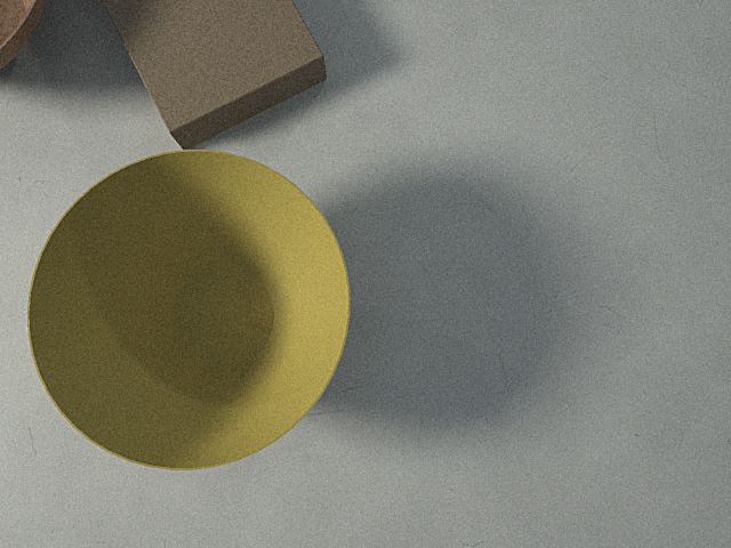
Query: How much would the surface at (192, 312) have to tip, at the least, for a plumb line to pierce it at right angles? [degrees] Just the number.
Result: 0
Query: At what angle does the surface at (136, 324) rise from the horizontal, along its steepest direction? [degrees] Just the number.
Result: 51
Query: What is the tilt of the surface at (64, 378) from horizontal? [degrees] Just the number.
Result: 66
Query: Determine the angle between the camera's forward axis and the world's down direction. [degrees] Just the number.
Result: 9
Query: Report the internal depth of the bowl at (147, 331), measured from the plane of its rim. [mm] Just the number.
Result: 82
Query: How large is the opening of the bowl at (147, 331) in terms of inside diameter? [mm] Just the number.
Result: 174
